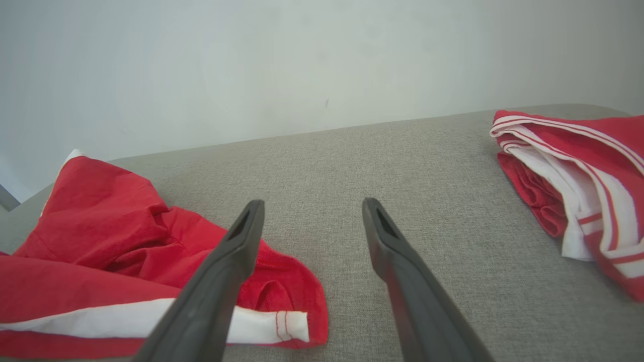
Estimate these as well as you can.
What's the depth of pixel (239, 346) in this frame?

I'd estimate 150 millimetres.

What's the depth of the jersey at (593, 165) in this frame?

I'd estimate 171 millimetres.

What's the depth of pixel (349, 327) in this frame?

I'd estimate 147 millimetres.

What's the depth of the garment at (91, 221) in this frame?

I'd estimate 209 millimetres.

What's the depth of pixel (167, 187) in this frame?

I'd estimate 312 millimetres.

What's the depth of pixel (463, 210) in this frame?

I'd estimate 195 millimetres.

